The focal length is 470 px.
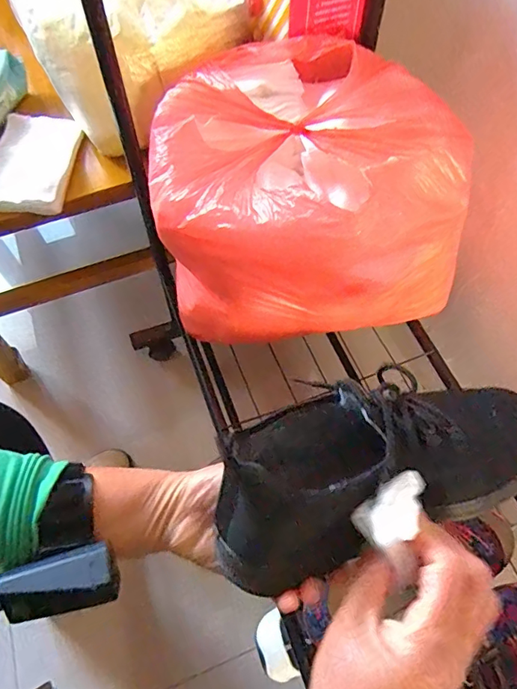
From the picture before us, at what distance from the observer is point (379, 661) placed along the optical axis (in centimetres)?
24.4

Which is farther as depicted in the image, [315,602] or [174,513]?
[174,513]

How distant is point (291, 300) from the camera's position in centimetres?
48.7

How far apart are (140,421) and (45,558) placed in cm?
70.5

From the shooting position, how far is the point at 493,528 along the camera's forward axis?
1.606 ft

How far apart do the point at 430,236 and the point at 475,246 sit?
23.5 centimetres

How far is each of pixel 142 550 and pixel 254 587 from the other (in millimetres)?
93

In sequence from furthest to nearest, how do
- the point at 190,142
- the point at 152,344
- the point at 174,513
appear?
the point at 152,344, the point at 190,142, the point at 174,513

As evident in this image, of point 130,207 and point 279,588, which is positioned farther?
point 130,207

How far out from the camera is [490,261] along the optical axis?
625 millimetres

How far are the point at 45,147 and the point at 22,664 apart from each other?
0.710 metres

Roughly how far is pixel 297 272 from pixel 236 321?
125 mm

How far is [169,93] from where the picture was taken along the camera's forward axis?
1.615 feet

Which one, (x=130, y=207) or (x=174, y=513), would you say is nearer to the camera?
(x=174, y=513)

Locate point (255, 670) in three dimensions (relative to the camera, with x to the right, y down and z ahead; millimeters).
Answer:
(-5, 471, 682)

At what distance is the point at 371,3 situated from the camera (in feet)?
1.689

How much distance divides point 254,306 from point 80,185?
10.94 inches

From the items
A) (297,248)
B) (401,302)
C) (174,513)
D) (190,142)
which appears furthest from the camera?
(401,302)

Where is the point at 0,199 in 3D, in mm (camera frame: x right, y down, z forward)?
(-309, -173, 566)

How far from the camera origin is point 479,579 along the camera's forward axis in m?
0.266

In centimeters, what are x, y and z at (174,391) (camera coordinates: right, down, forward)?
(-17.5, 9.8, 98.0)

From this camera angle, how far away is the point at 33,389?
3.055ft

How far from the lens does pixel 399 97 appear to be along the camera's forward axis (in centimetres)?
48.3
